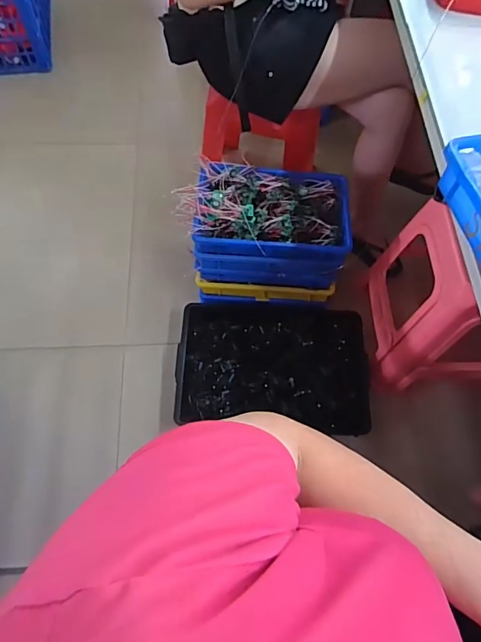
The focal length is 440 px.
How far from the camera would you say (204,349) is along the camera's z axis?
4.024 ft

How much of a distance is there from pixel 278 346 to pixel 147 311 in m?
0.41

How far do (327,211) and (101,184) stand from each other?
887 mm

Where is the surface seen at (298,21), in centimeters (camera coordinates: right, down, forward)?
(12.3, -63.2, 92.2)

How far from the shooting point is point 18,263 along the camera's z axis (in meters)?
1.36

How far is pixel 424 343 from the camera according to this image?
3.308 feet

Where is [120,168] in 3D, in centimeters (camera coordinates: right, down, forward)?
(-44.0, -55.9, 159.7)

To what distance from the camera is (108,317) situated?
130.1cm

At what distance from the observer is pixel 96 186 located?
1536 mm

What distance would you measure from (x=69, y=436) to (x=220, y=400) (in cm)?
43.3

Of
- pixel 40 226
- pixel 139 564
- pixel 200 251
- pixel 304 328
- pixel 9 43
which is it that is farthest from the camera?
pixel 9 43

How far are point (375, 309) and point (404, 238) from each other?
199mm

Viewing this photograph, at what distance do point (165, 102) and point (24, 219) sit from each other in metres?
0.71

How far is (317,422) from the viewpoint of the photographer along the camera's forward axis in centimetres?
108.5

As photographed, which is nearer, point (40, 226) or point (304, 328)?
point (304, 328)

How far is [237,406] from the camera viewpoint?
1.15 metres

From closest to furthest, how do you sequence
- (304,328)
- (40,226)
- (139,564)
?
1. (139,564)
2. (304,328)
3. (40,226)

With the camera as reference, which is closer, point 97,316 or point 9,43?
point 97,316

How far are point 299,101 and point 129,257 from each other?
0.69 meters

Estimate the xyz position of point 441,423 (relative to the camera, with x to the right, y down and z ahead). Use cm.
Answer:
(53.7, 27.3, 116.3)

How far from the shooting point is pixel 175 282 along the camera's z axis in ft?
4.32

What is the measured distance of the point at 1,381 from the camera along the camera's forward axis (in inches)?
46.56

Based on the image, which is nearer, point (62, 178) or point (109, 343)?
point (109, 343)
